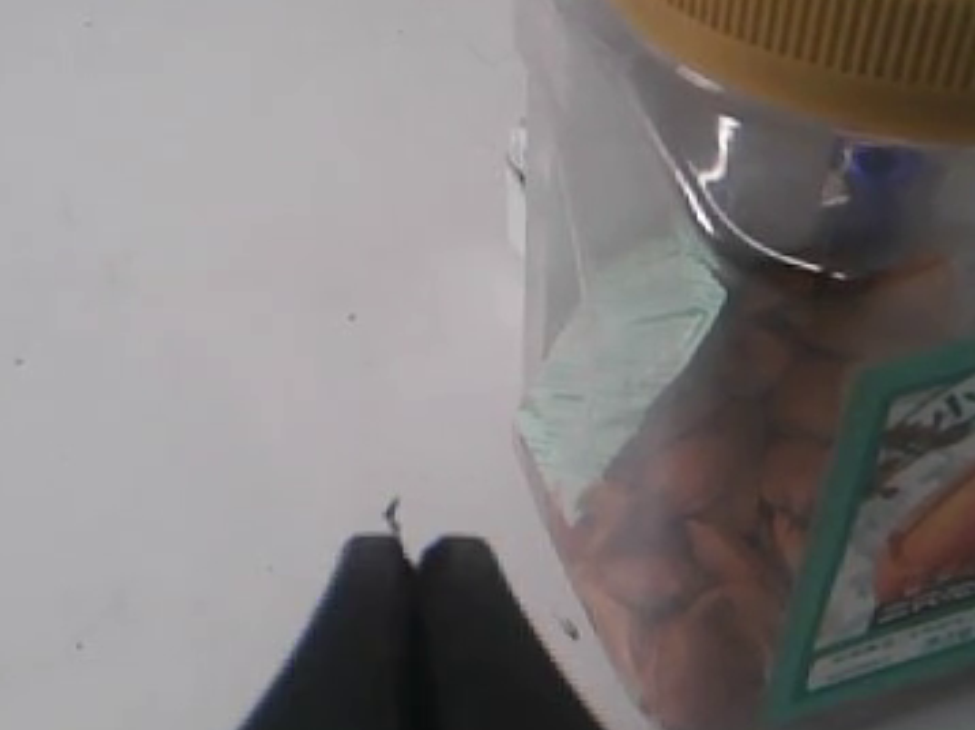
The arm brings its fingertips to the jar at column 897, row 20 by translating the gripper 2 inches right, 2 inches up and 1 inch forward.
